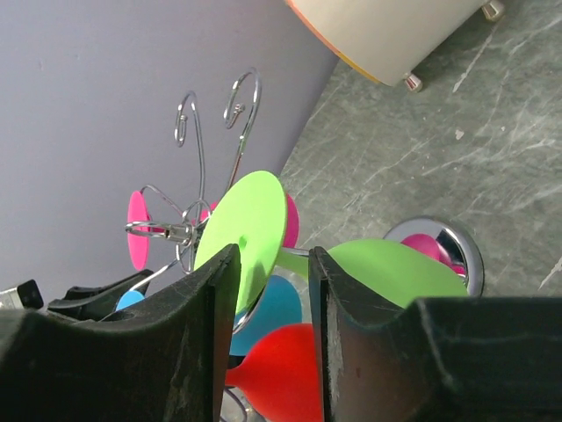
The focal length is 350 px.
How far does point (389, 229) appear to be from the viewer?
1.638 ft

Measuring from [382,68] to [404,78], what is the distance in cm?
9.2

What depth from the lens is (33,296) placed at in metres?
0.450

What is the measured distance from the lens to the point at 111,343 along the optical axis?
0.046 metres

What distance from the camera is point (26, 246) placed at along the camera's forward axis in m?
0.639

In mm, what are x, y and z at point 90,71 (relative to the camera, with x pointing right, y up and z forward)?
(-313, 216, 541)

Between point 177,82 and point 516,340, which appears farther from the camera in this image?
point 177,82

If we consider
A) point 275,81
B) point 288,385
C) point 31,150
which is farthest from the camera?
point 275,81

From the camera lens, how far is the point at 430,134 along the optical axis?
0.482 m

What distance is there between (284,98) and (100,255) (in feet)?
1.647

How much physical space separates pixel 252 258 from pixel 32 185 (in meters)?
0.608

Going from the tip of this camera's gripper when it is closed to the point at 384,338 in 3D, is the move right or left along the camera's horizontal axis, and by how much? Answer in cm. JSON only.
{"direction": "right", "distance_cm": 1.6}

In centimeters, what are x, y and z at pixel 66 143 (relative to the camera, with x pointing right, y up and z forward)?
(-37.5, 11.0, 57.9)

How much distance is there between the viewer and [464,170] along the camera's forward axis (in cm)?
43.3

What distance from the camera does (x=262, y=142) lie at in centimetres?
74.0

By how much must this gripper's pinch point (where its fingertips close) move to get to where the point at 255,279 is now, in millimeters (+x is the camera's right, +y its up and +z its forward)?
(-11, -14, 1)

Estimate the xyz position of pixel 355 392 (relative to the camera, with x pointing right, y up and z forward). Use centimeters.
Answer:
(1.3, -3.5, 6.6)

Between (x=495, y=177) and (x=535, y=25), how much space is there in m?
0.183

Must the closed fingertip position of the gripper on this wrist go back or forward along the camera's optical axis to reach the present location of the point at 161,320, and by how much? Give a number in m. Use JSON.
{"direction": "back", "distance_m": 0.081}

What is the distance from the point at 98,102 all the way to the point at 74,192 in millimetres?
175

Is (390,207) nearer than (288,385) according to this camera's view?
No

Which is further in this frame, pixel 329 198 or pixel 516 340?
pixel 329 198

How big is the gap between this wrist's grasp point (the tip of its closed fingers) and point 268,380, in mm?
132

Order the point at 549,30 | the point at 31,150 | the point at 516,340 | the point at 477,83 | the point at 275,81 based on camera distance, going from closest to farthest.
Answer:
the point at 516,340 → the point at 549,30 → the point at 477,83 → the point at 31,150 → the point at 275,81

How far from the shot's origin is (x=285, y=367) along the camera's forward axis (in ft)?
0.786

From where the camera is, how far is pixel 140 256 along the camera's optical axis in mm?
323

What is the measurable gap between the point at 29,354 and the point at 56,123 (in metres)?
0.648
